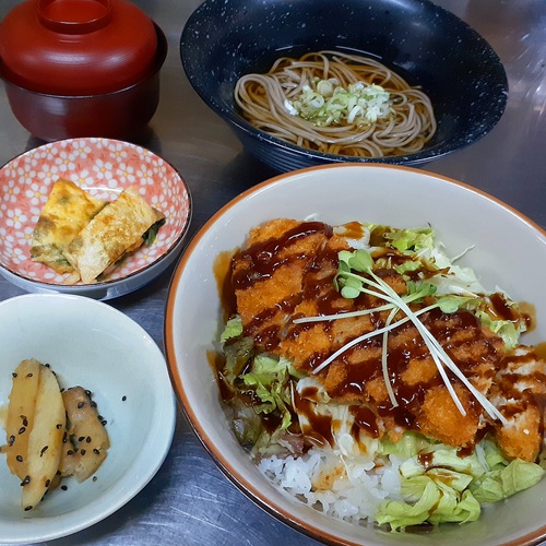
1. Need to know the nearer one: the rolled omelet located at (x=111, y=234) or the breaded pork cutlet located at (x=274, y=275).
The closer one is the breaded pork cutlet.
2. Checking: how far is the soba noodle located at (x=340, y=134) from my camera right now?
Roughly 53.8cm.
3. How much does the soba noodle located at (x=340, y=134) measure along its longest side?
12.6cm or so.
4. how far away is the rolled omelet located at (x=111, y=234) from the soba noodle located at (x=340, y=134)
roughly 16.2cm
